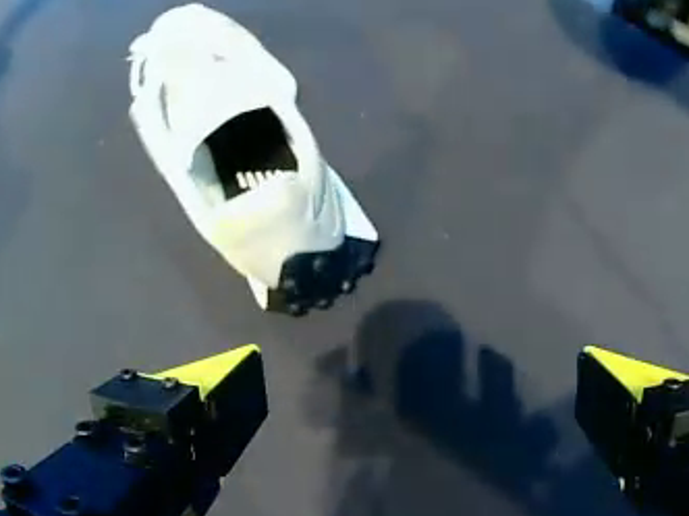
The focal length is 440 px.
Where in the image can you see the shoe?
(254, 168)

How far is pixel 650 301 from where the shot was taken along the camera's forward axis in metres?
0.251

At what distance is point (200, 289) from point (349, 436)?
150mm

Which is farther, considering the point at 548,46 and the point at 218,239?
the point at 548,46

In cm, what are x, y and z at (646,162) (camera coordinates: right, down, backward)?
(23.0, -6.7, -27.3)

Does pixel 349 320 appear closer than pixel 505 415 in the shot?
No

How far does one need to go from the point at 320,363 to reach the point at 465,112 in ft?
0.698

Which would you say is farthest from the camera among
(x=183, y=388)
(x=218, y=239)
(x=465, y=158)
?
(x=465, y=158)

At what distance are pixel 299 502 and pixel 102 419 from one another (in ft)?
0.758

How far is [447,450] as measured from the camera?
258 mm

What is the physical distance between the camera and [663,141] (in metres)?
0.273

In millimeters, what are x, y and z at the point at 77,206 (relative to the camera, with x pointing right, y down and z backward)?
(-261, -38, -367)

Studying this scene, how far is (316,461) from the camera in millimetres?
272

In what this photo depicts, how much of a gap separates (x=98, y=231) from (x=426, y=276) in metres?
0.287

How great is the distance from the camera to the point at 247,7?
38.9 cm

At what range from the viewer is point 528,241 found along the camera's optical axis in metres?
0.280

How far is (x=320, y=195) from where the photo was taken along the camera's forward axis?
0.227 metres

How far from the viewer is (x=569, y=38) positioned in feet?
1.022
